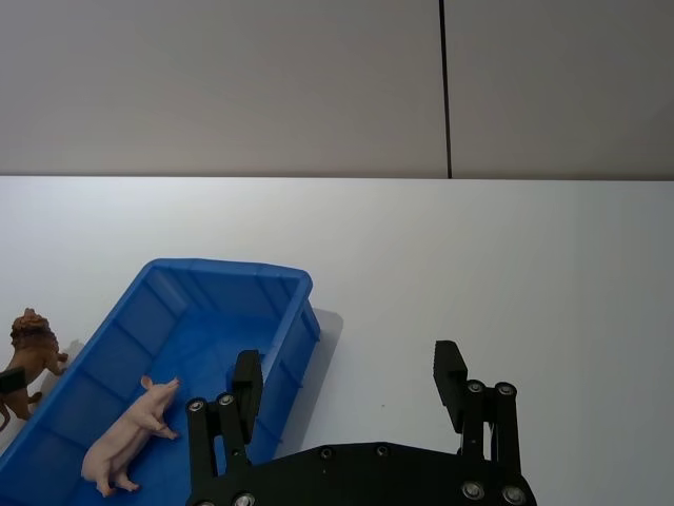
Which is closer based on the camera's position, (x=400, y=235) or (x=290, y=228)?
(x=400, y=235)

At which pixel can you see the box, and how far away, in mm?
(232, 270), 374 mm

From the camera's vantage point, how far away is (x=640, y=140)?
1.332 feet

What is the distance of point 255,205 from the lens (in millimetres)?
548

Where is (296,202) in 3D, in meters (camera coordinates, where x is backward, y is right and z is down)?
(-0.532, -0.049, -0.065)

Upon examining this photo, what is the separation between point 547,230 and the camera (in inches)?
16.29

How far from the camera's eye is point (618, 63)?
365 mm

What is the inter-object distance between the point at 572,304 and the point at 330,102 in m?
0.332

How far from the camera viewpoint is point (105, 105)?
0.594 meters

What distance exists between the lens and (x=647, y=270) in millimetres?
361

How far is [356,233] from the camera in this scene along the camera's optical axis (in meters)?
0.471

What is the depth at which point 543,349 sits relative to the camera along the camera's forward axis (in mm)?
334

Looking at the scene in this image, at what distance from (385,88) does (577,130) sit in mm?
202

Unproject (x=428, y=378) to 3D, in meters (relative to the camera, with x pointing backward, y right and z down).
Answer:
(-0.339, 0.076, 0.103)

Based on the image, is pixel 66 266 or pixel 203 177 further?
pixel 203 177

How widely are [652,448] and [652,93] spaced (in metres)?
0.302

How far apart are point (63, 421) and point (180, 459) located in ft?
0.316
